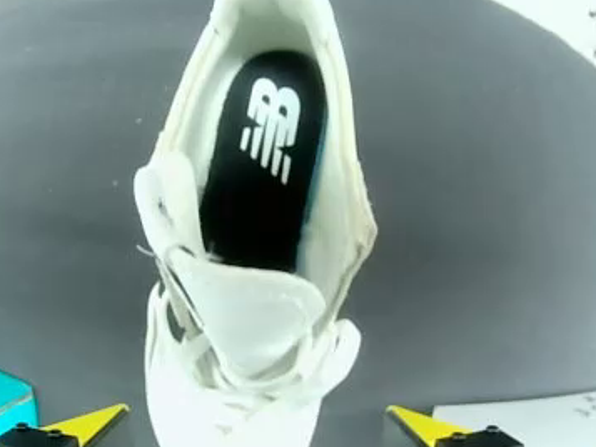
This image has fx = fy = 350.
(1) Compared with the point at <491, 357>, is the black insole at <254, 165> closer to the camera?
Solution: yes
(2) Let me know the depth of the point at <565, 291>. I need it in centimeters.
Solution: Somewhere near 23.5 centimeters.
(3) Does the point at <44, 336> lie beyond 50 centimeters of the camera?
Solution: no
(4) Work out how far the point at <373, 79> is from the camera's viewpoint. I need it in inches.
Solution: 9.3 inches.
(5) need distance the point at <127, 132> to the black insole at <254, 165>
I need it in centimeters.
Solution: Roughly 10.3 centimeters in a straight line.
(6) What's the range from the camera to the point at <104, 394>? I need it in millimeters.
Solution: 201 millimeters or so.
